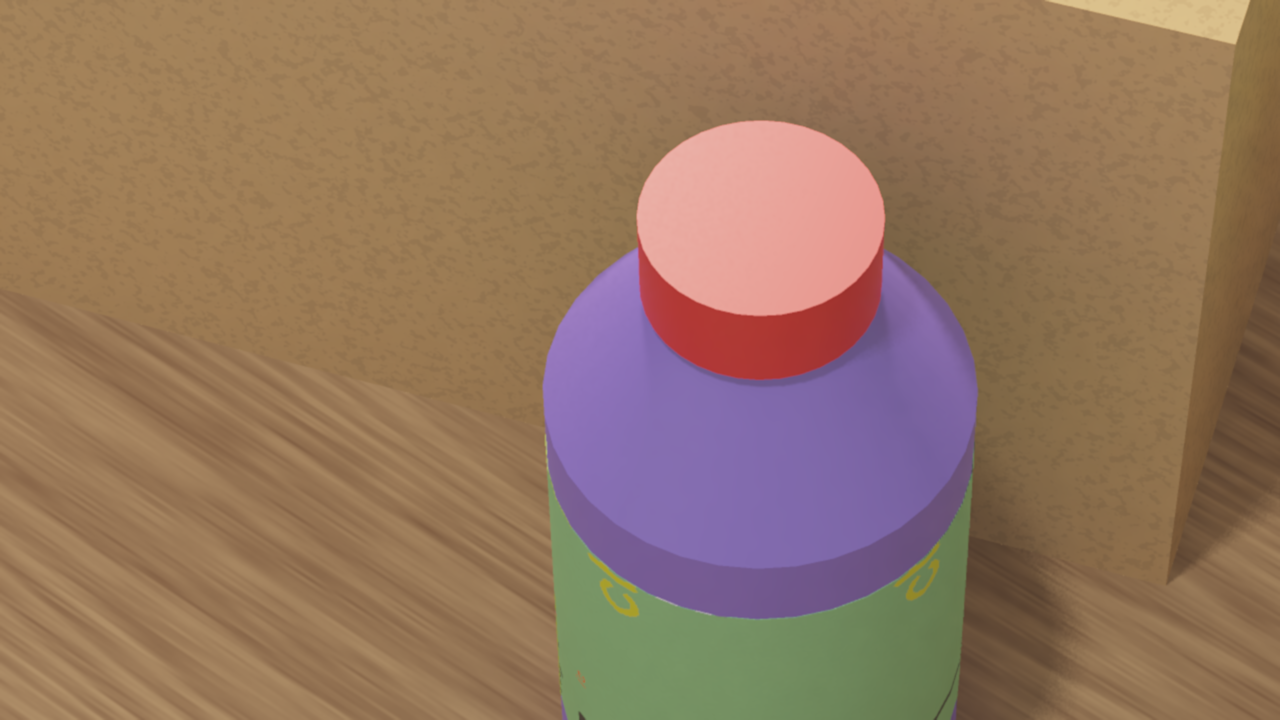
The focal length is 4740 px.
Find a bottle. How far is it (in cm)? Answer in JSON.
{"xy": [759, 452], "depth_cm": 58.0}
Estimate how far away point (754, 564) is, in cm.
58.5
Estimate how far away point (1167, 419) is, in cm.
64.7
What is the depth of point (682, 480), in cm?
58.4
